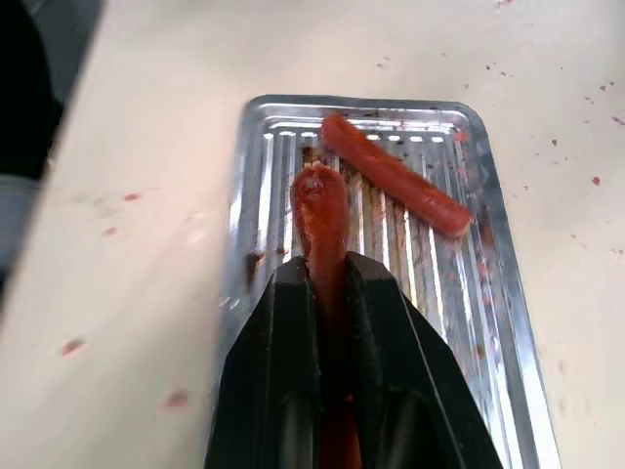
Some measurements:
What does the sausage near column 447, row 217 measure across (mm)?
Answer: Width-wise, the sausage near column 447, row 217 comes in at 16mm.
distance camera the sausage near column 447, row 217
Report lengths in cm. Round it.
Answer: Relative to the camera, the sausage near column 447, row 217 sits at a depth of 18cm.
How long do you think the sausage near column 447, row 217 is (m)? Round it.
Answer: The length of the sausage near column 447, row 217 is about 0.09m.
